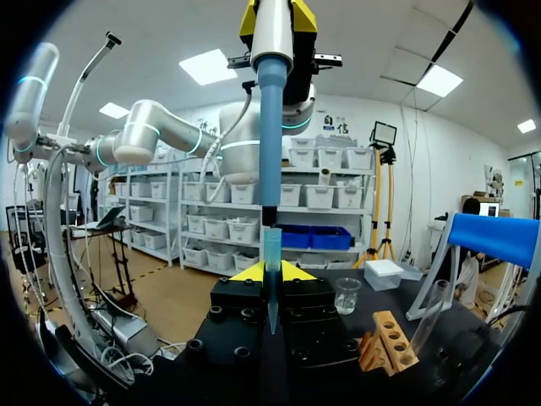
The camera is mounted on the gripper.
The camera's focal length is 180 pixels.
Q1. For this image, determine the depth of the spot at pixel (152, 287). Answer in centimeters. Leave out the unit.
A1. 148.3

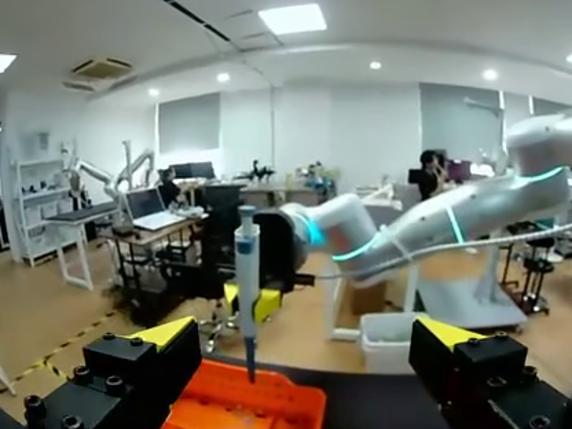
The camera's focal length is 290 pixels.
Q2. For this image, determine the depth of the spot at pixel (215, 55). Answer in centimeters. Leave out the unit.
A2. 345.3

